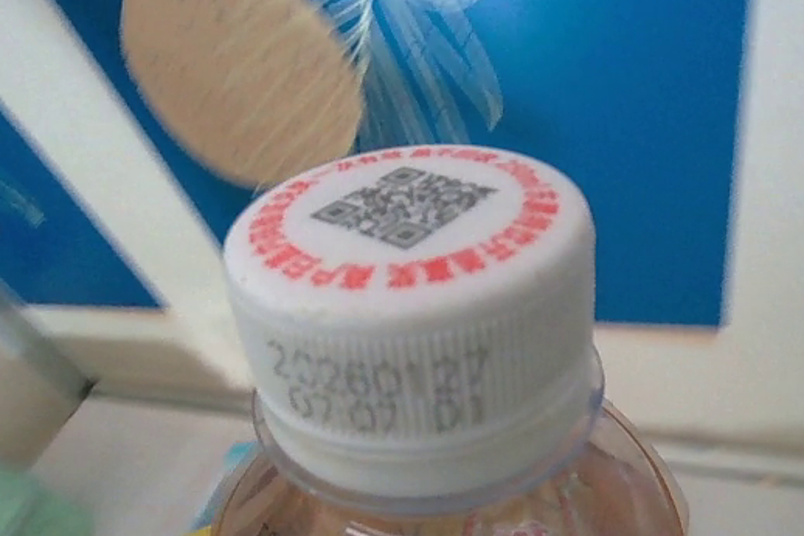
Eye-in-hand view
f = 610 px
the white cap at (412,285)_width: 3.6 centimetres
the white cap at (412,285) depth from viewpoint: 5.5 centimetres
